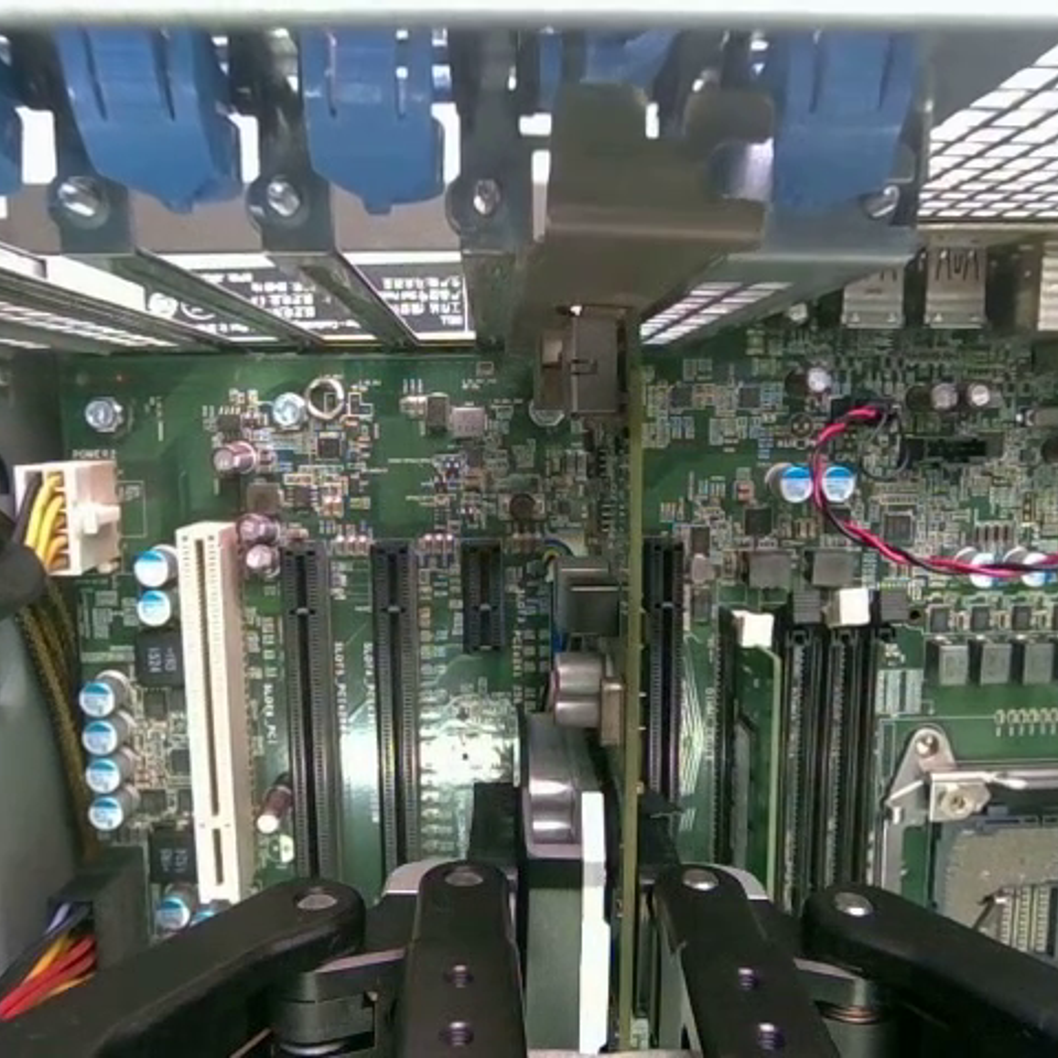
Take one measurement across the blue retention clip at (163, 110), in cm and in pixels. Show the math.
Actual span ~ 1.2 cm
Edges: (80, 129), (218, 99)
Apparent span = sqrt((218 - 80)**2 + (129 - 99)**2) = 141 px
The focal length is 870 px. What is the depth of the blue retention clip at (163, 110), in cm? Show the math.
Depth = focal length * actual span / apparent span = 870 * 1.2 / 141 = 7.4 cm
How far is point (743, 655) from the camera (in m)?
0.193
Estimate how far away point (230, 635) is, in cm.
19.5
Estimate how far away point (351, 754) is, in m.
0.206
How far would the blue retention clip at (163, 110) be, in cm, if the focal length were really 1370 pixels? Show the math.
Depth = focal length * actual span / apparent span = 1370 * 1.2 / 141 = 11.7 cm
